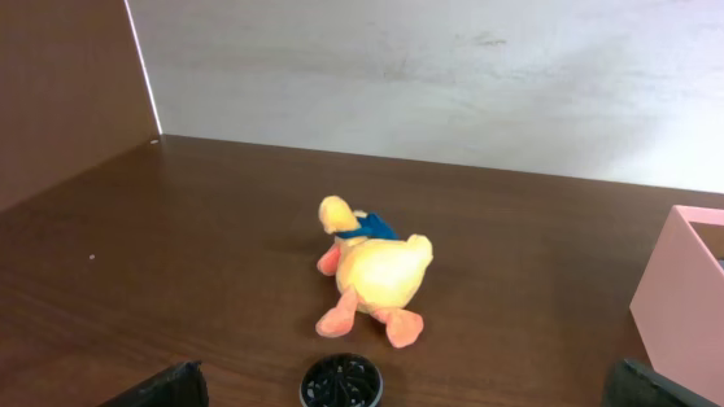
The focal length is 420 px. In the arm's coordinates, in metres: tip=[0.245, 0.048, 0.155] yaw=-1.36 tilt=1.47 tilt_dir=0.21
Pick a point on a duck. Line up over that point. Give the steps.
Duck: pixel (375, 263)
Spot straight below the gripper: below the image
Gap right in the image ≈ -0.022 m
Gap up in the image ≈ 0.198 m
Image right, in the arm's axes = (cos(yaw), sin(yaw)) = (cos(-1.36), sin(-1.36)) = (0.209, -0.978)
Image up, in the arm's axes = (-sin(yaw), cos(yaw)) = (0.978, 0.209)
Move = gap right · image right + gap up · image up = -0.022 · (0.209, -0.978) + 0.198 · (0.978, 0.209) = (0.189, 0.063) m
Goal = tip + move = (0.245, 0.048) + (0.189, 0.063) = (0.434, 0.111) m
Length of the move = √(0.189² + 0.063²) = 0.199 m
Lined up already (within 0.02 m)? 0.199 ≥ 0.02, so no
